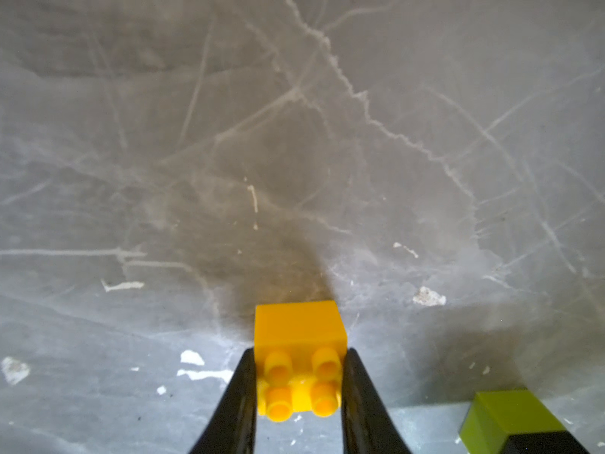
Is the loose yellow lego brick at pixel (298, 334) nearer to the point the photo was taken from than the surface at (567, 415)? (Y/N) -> Y
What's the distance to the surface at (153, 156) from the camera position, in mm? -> 76 mm
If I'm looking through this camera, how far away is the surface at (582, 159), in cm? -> 9.6 cm
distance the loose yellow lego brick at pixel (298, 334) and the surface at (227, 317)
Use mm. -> 30 mm
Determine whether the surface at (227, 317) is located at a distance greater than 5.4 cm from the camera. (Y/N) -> Y
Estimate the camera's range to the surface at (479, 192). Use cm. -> 9.5 cm
